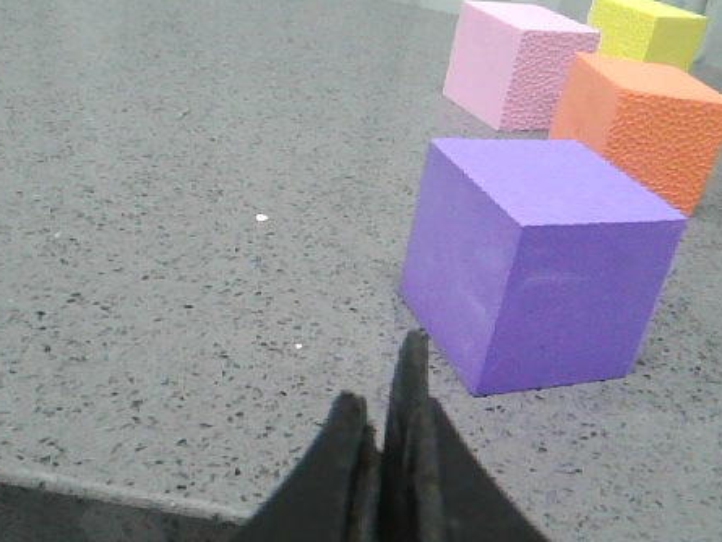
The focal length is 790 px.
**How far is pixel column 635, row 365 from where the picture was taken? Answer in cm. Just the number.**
27.0

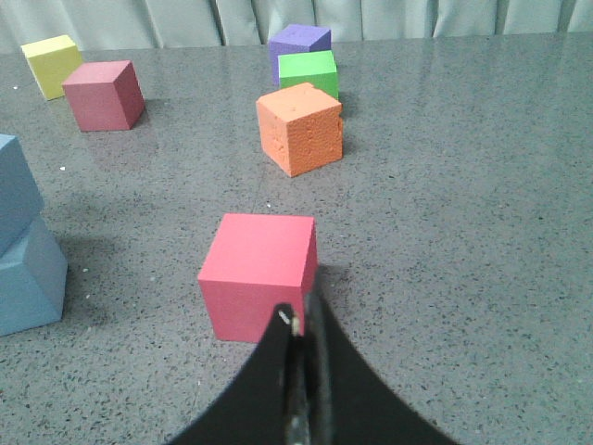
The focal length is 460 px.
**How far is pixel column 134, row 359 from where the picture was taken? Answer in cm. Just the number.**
29.8

